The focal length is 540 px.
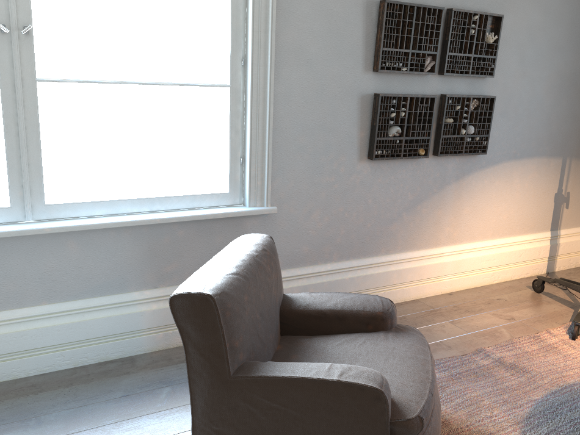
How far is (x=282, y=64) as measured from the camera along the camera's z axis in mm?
3045

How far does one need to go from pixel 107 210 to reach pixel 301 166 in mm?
1150

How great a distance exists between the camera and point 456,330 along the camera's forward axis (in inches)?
135

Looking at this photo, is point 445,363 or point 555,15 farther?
point 555,15

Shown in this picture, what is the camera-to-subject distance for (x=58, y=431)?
2.31 metres

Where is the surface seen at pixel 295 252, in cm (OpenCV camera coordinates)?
(3, 22, 338)

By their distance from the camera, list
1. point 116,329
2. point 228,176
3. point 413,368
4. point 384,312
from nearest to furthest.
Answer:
point 413,368, point 384,312, point 116,329, point 228,176

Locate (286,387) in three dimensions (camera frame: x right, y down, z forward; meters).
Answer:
(-0.01, 0.57, 1.81)

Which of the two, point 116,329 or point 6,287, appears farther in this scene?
point 116,329

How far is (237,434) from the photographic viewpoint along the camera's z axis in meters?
1.89

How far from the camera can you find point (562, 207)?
4.56 m

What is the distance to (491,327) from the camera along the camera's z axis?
11.5ft

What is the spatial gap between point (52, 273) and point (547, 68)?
3704mm

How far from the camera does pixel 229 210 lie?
9.96 ft

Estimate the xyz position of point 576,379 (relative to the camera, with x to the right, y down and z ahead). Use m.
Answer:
(1.49, 0.84, 2.84)

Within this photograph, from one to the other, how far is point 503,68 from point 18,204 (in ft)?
10.7

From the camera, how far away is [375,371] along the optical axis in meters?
1.85

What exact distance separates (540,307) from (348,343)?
7.16 ft

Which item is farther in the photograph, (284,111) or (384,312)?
(284,111)

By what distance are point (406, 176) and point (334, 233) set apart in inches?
25.9

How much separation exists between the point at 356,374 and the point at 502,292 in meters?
2.70

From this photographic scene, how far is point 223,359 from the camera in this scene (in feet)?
6.04

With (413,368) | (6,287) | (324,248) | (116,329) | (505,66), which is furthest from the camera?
(505,66)
